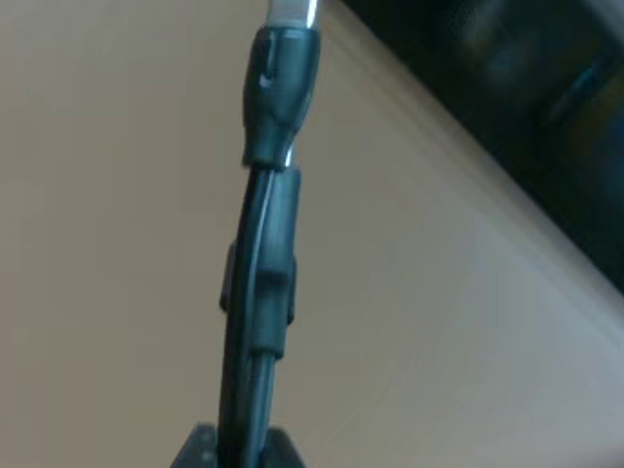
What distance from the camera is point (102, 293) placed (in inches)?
22.49

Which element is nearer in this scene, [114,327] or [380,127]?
[114,327]

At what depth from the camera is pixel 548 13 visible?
8.781 feet

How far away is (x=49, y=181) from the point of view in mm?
532

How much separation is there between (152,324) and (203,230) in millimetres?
112

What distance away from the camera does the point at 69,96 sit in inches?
20.66

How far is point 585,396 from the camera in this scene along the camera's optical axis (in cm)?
85.3

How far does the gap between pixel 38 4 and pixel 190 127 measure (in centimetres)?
17.3

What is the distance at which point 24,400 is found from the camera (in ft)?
1.852

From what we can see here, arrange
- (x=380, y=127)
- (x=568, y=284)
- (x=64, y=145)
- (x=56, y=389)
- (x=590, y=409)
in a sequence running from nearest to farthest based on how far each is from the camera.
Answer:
(x=64, y=145), (x=56, y=389), (x=380, y=127), (x=568, y=284), (x=590, y=409)

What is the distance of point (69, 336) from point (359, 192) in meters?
0.343

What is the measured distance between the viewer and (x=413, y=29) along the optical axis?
252.0 cm

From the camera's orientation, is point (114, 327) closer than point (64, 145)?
No

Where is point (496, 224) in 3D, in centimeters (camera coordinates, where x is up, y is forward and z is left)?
(1.0, 74.4, -22.2)

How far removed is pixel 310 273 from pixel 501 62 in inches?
91.17

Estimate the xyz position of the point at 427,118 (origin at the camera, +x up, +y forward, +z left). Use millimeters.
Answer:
(129, 676, -127)

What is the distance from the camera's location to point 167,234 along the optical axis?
1.913ft

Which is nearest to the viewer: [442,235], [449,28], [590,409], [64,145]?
[64,145]

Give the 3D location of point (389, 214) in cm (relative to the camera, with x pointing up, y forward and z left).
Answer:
(2.2, 68.0, -8.6)

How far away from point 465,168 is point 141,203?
14.81 inches

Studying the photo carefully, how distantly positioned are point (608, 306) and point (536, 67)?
2130mm

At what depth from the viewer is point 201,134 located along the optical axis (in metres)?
0.577
